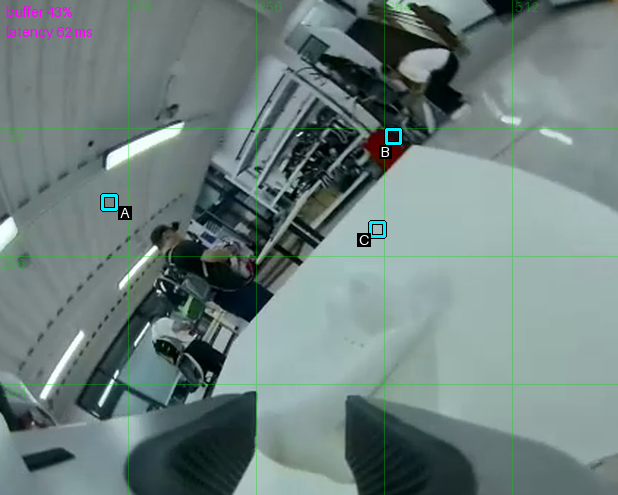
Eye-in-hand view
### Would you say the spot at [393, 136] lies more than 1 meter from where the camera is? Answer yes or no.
yes

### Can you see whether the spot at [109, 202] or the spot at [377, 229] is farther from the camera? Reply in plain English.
Of the spot at [109, 202] and the spot at [377, 229], the more remote from the camera is the spot at [109, 202].

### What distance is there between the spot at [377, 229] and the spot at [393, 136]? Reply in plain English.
A straight line from the spot at [377, 229] to the spot at [393, 136] would be 2.60 meters long.

